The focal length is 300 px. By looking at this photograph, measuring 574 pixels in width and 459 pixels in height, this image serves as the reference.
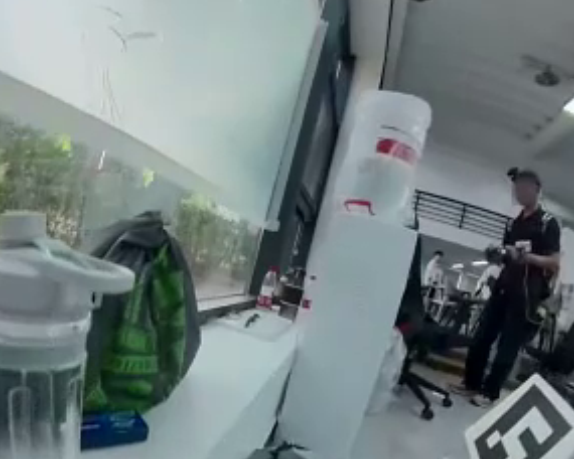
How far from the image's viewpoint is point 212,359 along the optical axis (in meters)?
0.634

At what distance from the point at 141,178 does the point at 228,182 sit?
1.347 ft

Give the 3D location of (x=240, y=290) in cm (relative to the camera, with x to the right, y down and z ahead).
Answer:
(-23.0, 29.9, 146.6)

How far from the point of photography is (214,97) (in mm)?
860

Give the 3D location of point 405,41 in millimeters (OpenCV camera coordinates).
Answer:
(1120, -1846, 2747)

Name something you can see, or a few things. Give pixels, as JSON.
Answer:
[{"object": "clear water bottle", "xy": [29, 367]}]

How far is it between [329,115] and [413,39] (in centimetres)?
135.3

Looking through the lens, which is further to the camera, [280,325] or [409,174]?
[280,325]

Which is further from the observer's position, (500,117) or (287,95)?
(500,117)

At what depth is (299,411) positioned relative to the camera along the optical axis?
0.929 m

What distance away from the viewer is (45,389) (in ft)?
0.413

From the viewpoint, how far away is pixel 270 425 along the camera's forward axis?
853 millimetres

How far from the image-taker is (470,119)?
3623mm

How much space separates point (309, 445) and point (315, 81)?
177.8 cm

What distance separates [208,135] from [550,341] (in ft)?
16.234

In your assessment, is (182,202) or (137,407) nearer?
(137,407)

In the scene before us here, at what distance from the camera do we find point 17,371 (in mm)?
116

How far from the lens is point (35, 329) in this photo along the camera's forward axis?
124 mm
